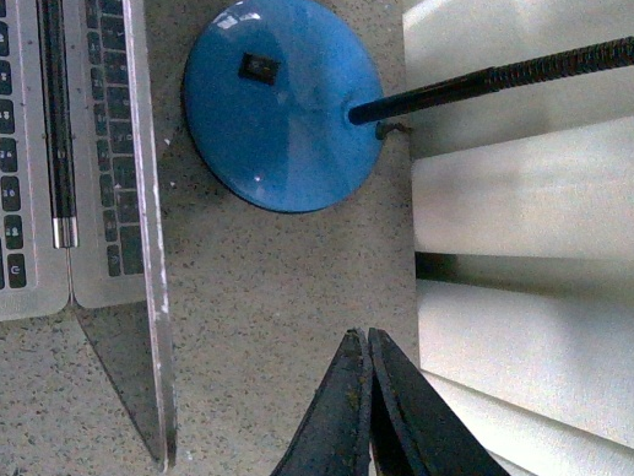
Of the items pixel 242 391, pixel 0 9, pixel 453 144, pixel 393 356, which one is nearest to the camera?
pixel 393 356

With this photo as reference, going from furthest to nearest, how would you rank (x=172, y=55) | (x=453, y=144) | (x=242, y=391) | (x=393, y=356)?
(x=453, y=144) → (x=242, y=391) → (x=172, y=55) → (x=393, y=356)

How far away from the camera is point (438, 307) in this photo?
14.70 inches

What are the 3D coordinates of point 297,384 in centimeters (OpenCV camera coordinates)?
(-1.3, 9.9, 33.1)

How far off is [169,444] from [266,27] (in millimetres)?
279

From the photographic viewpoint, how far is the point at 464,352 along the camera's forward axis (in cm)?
34.0

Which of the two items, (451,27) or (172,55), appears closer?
(172,55)

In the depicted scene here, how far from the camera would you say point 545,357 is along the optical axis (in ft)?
0.917

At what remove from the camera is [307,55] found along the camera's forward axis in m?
0.311

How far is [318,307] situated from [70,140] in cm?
18.5

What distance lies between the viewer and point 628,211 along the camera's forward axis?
0.231m

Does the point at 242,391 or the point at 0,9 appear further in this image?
the point at 242,391

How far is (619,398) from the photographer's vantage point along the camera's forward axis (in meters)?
0.236

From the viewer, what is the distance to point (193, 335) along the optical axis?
0.969 ft

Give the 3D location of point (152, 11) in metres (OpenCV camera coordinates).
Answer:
(-0.097, -0.133, 0.283)

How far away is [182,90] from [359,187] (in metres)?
0.136

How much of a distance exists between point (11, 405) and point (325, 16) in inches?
11.65

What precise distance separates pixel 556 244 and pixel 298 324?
167 millimetres

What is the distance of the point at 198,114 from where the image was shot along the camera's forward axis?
0.286m

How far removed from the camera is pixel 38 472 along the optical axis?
0.253 m

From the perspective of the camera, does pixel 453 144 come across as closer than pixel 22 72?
No

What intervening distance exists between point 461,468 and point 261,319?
26.1 centimetres

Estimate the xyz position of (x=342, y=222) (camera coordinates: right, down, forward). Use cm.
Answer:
(1.8, -1.1, 35.0)
